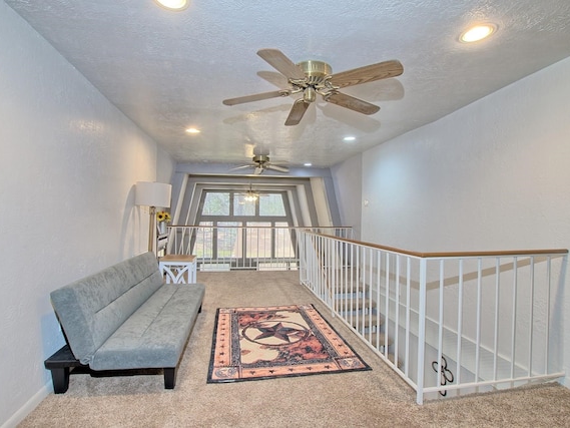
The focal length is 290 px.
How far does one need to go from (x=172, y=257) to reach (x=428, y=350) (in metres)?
3.57

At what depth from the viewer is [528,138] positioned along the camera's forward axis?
7.80 feet

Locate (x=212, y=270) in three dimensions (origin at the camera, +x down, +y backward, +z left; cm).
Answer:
(120, -613, 155)

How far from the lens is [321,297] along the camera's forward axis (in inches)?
158

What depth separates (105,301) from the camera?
215cm

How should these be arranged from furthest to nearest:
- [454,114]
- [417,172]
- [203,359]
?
1. [417,172]
2. [454,114]
3. [203,359]

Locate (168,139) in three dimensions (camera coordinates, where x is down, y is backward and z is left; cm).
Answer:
(-111, -426, 175)

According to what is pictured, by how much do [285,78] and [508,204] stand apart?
7.15ft

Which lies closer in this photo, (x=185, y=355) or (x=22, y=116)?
(x=22, y=116)

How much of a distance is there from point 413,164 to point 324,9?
2792 millimetres

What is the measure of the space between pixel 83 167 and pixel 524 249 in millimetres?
3679

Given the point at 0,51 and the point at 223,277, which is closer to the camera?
the point at 0,51

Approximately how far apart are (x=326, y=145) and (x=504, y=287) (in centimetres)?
300

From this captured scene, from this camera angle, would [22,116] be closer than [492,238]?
Yes

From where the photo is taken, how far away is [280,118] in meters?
3.31

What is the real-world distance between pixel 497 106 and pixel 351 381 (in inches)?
104

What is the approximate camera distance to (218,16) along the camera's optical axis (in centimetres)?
157

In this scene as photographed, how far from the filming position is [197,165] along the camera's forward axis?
20.3ft

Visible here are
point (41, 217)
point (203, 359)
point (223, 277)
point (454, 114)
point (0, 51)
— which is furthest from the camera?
point (223, 277)

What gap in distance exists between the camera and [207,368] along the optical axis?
2.23 meters

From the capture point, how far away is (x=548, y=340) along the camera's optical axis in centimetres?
220

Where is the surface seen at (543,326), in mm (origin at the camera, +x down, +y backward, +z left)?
(843, -2225, -1939)

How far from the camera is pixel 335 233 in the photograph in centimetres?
658
